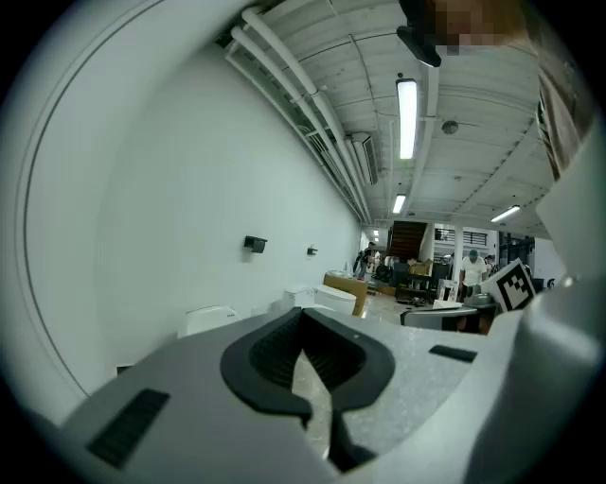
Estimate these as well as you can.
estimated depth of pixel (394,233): 5.07m
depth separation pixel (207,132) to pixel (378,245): 4.31m
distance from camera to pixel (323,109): 1.19m
